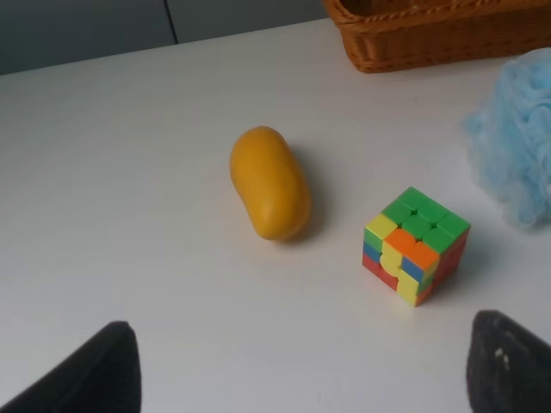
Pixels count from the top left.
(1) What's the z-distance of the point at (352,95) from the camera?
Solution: 58.0 cm.
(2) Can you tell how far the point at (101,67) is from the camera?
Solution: 65.0 cm.
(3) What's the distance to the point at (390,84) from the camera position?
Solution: 58.7 cm.
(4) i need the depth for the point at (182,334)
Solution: 41.8 cm.
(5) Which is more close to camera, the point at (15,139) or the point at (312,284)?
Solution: The point at (312,284).
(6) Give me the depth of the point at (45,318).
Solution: 43.6 cm.
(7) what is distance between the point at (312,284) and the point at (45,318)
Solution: 22.3 cm.
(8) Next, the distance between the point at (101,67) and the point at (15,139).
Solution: 14.0 cm.
